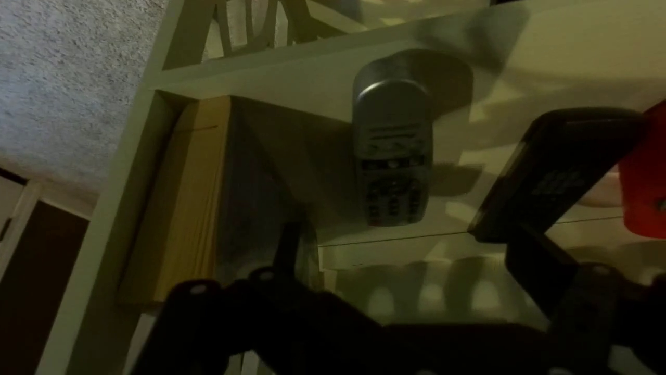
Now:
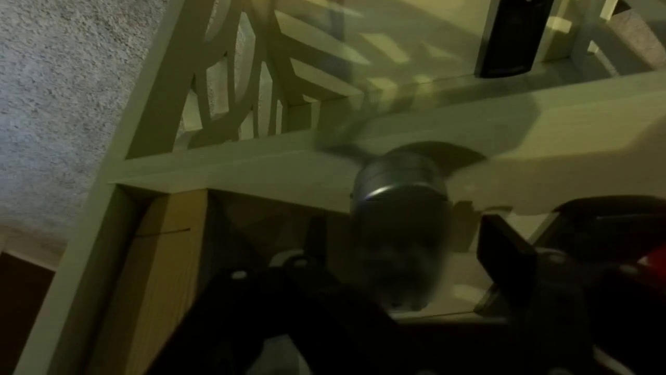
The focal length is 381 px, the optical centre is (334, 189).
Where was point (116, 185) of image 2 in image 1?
[156, 91]
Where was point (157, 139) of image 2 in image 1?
[186, 58]
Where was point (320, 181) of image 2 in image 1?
[325, 88]
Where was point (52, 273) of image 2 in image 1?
[86, 221]
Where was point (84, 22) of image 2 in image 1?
out of view
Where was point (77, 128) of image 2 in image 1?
[101, 80]
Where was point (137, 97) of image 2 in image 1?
[167, 20]
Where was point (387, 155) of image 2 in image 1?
[382, 61]
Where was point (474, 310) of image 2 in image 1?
[468, 230]
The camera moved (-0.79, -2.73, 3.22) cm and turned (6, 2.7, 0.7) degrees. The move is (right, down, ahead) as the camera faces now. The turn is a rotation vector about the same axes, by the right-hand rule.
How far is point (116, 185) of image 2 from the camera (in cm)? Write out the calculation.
In image 1: (156, 91)
Lens distortion: small
With the camera's turn undone = (156, 91) rotated by (-6, -2.7, -0.7) degrees = (137, 133)
Disparity in y = 133 - 185 = -52 px
Pixels from centre = 133 - 189 = -56 px
Depth = (focal length * move down - pixels from centre * move ahead) / disparity = (381 * (-2.73) - (-56) * 3.22) / (-52) = (-1040.13 - (-180.32)) / (-52) = -859.81 / (-52) = 16.5 cm
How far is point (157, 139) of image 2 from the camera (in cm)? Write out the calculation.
In image 1: (186, 58)
Lens distortion: small
With the camera's turn undone = (186, 58) rotated by (-6, -2.7, -0.7) degrees = (168, 101)
Disparity in y = 101 - 139 = -38 px
Pixels from centre = 101 - 189 = -88 px
Depth = (focal length * move down - pixels from centre * move ahead) / disparity = (381 * (-2.73) - (-88) * 3.22) / (-38) = (-1040.13 - (-283.36)) / (-38) = -756.77 / (-38) = 19.9 cm
